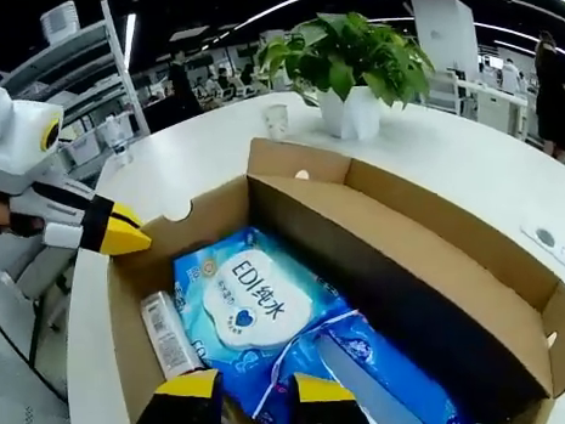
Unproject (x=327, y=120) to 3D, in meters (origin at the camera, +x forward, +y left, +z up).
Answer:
(0.592, -0.111, 0.223)

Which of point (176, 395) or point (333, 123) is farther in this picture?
point (333, 123)

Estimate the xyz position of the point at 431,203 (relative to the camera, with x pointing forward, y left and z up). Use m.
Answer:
(0.246, -0.162, 0.015)

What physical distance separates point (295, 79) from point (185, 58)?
6094 millimetres

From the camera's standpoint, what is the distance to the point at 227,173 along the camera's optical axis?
512 millimetres

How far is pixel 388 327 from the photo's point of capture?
13.9 centimetres

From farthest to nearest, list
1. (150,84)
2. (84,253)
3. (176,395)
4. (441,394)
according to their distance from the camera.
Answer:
(150,84) → (84,253) → (441,394) → (176,395)

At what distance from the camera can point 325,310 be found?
159 mm

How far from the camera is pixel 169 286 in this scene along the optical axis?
0.230m

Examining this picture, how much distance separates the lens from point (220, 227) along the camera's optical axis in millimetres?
254

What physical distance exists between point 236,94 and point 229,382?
592.3cm

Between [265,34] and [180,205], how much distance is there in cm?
655.6

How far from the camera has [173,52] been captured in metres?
4.844

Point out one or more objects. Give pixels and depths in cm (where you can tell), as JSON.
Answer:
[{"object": "blue wipes pack", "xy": [249, 299], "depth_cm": 19.4}, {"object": "potted plant", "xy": [352, 62], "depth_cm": 42.8}, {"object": "small cup", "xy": [276, 122], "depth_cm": 62.9}, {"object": "open cardboard shoe box", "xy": [407, 246]}, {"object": "white barcoded tube", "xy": [164, 335], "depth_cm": 15.9}]

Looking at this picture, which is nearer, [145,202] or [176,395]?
[176,395]

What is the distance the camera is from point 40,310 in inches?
45.28

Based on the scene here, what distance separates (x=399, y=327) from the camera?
0.433ft

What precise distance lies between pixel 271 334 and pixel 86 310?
10.40 inches
